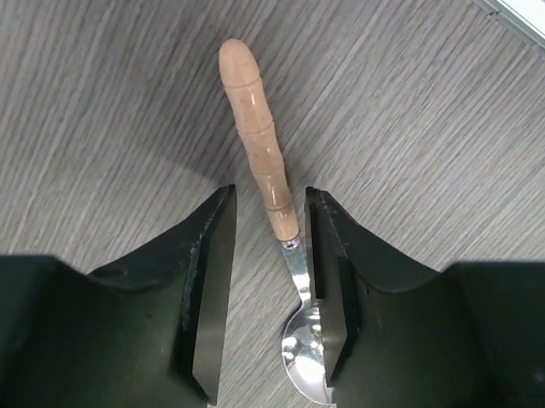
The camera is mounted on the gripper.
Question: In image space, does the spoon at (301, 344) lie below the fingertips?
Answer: Yes.

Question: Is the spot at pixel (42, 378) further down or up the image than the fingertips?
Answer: Down.

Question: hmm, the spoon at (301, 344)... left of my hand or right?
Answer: Right.

